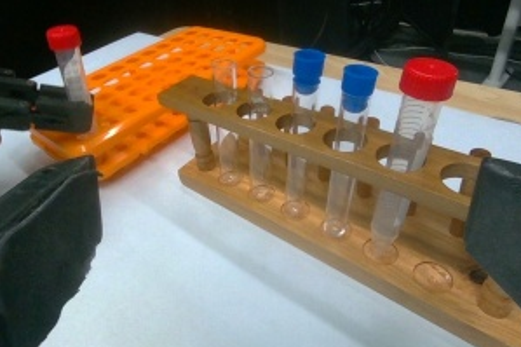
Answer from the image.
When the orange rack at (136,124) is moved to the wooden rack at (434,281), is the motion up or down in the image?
down
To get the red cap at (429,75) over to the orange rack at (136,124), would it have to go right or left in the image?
left
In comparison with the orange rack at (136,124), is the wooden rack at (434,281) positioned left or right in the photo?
right
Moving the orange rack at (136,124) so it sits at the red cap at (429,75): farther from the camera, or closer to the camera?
closer
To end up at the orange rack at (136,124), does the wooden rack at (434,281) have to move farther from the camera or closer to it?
farther
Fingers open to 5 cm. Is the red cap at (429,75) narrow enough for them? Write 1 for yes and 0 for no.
1
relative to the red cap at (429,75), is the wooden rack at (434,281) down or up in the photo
down
